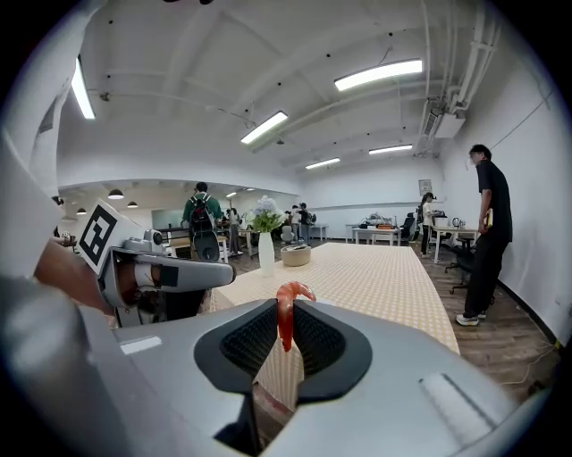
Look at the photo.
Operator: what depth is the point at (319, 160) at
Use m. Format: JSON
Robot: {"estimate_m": 4.79}
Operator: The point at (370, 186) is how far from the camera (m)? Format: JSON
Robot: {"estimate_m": 4.47}
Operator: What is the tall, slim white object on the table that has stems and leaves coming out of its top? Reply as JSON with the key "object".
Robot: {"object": "vase"}
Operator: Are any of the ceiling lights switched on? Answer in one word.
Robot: Yes
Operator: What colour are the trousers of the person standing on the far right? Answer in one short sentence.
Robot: The trousers are black.
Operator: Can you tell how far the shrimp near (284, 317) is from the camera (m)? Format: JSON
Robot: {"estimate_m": 0.10}
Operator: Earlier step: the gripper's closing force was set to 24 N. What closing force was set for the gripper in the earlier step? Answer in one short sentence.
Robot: The closing force was set to 24 N.
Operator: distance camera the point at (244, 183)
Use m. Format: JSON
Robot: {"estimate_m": 3.98}
